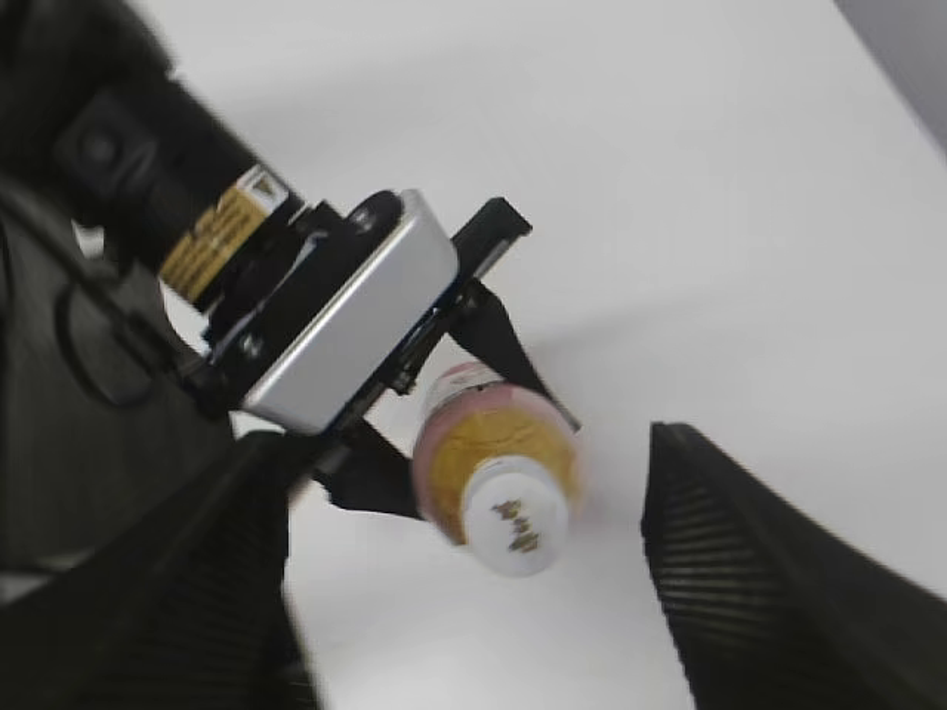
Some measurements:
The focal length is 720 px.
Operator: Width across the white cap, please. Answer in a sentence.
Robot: For the white cap, the width is 2.8 centimeters.
